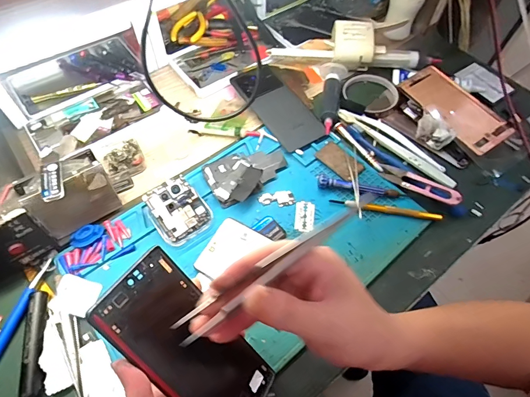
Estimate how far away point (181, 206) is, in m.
0.40
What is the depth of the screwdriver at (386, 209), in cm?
43.6
